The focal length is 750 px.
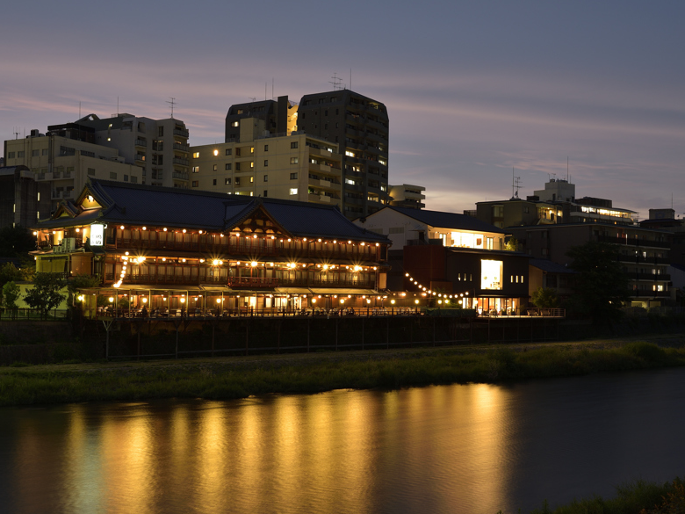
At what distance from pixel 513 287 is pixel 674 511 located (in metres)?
67.4

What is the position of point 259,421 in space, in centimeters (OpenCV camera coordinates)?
(-392, 775, 3513)

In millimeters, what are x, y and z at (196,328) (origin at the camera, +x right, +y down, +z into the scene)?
(-10153, 4940, 51645)

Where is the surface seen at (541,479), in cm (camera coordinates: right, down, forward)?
(691, 773, 2624)

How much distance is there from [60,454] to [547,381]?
114 ft

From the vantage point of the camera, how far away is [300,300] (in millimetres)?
62924

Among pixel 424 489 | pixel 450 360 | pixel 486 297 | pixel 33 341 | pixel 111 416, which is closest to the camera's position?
pixel 424 489

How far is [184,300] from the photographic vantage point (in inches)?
2165

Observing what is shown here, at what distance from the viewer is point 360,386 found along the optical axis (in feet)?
154

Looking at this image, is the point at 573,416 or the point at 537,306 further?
the point at 537,306

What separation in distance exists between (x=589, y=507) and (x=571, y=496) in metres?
5.34

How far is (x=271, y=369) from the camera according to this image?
46978 mm

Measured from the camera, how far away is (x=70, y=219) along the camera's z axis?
187 ft

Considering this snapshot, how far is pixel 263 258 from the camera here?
6099 cm

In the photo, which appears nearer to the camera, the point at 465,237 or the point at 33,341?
the point at 33,341

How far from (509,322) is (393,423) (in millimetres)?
38085

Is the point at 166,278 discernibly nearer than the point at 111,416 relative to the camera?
No

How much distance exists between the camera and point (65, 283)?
50.3m

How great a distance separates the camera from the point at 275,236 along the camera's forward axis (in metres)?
62.3

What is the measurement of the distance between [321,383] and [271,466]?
18.1 metres

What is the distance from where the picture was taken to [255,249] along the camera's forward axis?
61.0 m

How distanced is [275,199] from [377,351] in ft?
62.3

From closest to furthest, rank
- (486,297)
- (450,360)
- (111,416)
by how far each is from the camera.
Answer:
(111,416) < (450,360) < (486,297)
